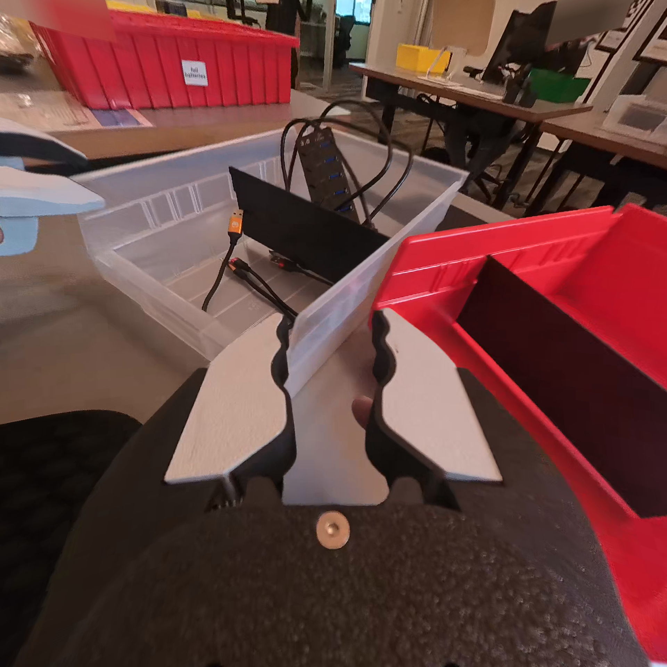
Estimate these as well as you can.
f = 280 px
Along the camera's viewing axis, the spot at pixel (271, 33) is 59 cm out.
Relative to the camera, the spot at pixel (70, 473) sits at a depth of 15 cm.
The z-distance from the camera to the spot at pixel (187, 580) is 4 cm.
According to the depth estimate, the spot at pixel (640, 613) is 15 cm from the camera.
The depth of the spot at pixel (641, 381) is 16 cm.
